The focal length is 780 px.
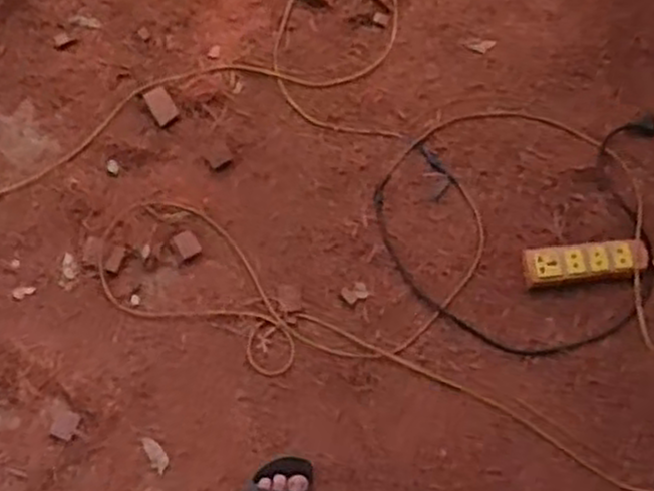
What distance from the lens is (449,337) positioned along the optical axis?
1263 millimetres

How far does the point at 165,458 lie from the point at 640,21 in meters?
1.140

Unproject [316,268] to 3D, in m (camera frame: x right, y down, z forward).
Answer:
(-0.018, 0.038, 1.310)

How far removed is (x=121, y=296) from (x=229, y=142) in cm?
32.4

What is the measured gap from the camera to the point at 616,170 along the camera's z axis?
133.5 cm

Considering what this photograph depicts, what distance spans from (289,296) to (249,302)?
0.224 feet

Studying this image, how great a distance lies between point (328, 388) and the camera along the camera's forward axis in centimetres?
126.0

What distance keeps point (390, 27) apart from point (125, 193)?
57.0cm

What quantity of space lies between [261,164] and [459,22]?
0.459 metres

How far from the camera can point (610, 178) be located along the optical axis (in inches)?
52.41

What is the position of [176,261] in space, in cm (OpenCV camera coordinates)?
(-25.7, 2.6, 133.2)

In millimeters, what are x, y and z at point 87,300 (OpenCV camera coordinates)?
(-403, 92, 1317)

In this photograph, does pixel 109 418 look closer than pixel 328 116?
Yes

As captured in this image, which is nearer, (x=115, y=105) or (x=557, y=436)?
(x=557, y=436)

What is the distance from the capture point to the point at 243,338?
50.75 inches

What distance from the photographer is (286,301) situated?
1.300 meters

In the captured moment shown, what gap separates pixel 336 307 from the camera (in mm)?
1289

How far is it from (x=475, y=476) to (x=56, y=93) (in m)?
0.985

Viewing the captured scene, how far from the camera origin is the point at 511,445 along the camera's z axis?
1.221 metres

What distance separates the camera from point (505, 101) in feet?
4.568

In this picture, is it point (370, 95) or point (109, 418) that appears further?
point (370, 95)
